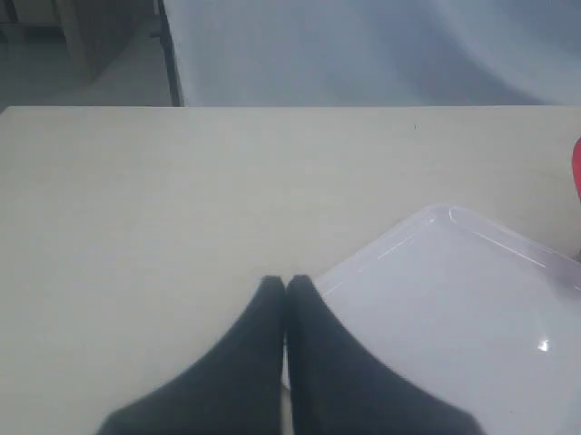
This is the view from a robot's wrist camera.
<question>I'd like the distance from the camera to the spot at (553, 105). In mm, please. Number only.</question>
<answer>808</answer>
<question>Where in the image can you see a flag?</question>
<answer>flag not visible</answer>
